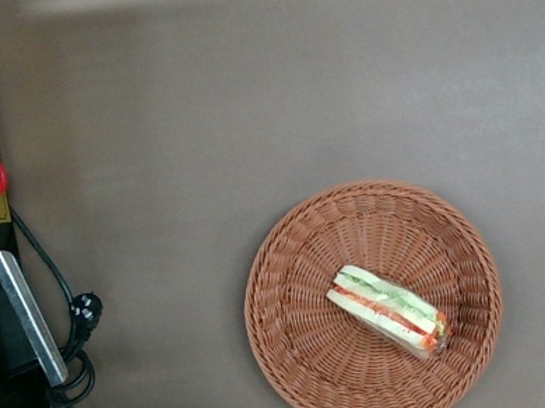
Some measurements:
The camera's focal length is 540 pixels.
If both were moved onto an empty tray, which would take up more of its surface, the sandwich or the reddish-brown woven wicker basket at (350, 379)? the reddish-brown woven wicker basket
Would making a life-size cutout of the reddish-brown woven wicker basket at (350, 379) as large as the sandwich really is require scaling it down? yes
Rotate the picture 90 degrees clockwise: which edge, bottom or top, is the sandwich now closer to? bottom
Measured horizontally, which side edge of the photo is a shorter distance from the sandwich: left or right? right
